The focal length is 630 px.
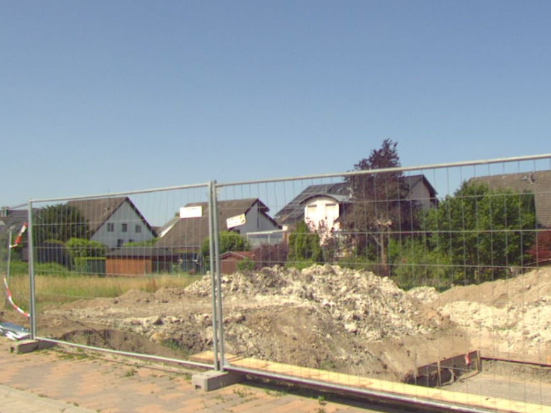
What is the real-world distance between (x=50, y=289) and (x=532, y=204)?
1351 inches

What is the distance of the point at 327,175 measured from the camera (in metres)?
5.36

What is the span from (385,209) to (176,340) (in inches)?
1068

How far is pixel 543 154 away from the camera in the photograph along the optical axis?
13.9 feet

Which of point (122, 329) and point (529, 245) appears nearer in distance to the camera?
point (122, 329)

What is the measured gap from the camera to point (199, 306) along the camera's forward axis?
56.2ft

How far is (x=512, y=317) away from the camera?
24.4 m

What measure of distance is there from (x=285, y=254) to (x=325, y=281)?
66.5 ft

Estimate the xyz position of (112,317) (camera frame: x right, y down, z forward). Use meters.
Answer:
(-3.73, 2.46, 14.29)

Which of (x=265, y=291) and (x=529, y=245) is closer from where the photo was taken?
(x=265, y=291)

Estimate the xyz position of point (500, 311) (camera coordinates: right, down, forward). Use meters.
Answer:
(9.33, 4.21, 26.06)

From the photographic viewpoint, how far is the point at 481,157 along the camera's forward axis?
4538mm

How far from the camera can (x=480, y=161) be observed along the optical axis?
14.8 feet

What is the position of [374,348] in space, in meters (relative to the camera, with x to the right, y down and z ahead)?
(2.99, 4.19, 19.00)

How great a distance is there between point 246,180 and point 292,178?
55 cm

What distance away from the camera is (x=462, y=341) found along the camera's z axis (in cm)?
2327

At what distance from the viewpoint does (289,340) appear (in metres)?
14.5

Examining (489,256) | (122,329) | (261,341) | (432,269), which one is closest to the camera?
(122,329)

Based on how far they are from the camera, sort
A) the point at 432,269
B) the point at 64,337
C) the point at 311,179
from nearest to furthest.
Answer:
1. the point at 311,179
2. the point at 64,337
3. the point at 432,269

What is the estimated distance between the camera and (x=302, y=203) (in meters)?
67.1

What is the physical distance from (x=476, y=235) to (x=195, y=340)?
23544 mm

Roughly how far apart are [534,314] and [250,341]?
572 inches
